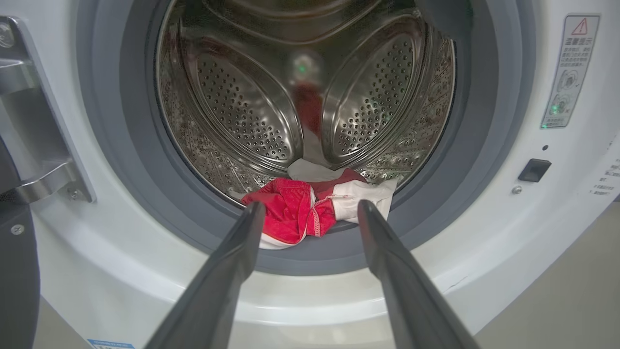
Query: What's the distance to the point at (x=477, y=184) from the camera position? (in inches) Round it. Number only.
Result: 8
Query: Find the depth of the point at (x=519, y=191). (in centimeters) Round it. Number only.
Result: 21
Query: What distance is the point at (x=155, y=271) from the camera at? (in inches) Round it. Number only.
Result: 10
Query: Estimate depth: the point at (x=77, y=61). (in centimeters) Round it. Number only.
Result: 14
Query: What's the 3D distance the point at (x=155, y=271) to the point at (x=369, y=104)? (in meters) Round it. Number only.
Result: 0.47
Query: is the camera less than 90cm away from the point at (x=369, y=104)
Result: Yes.
